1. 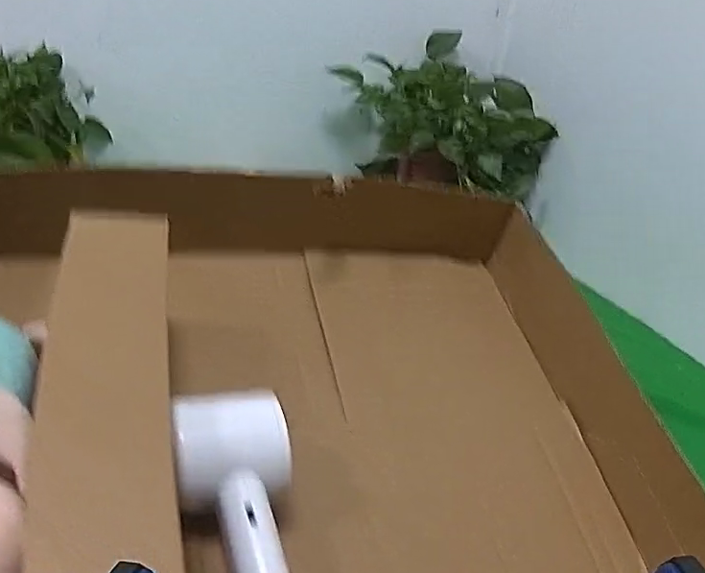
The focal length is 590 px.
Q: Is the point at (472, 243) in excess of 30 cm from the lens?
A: yes
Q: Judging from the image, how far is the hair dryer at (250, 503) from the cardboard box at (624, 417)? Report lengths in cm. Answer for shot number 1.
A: 25.8
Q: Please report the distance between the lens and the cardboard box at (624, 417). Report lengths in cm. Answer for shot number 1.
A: 36.7
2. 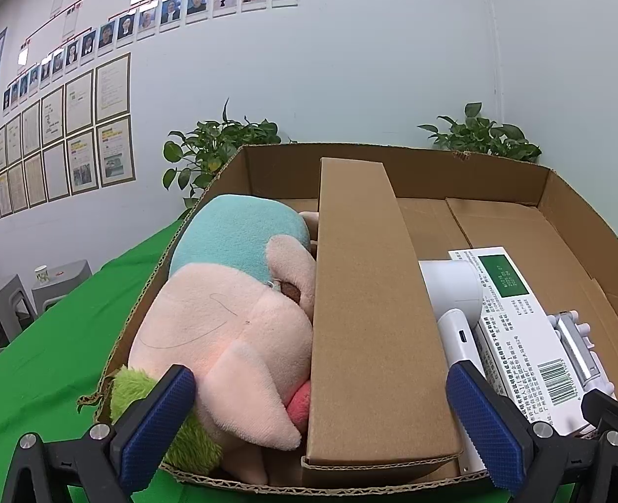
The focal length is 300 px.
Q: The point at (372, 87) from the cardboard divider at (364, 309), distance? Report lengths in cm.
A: 105.0
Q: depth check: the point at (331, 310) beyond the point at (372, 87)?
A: no
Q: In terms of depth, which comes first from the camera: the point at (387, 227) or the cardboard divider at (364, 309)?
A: cardboard divider at (364, 309)
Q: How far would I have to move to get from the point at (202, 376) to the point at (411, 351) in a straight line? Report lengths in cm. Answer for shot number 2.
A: 9.1
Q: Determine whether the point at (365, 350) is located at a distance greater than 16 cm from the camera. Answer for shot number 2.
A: no
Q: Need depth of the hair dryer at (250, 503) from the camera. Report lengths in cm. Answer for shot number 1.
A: 26.5
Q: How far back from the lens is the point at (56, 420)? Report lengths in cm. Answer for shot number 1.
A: 23.4
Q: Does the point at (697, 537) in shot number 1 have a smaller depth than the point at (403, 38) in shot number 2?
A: yes
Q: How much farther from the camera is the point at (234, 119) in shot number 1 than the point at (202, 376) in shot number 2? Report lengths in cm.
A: 104.1
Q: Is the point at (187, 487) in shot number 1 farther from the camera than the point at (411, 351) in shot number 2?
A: yes
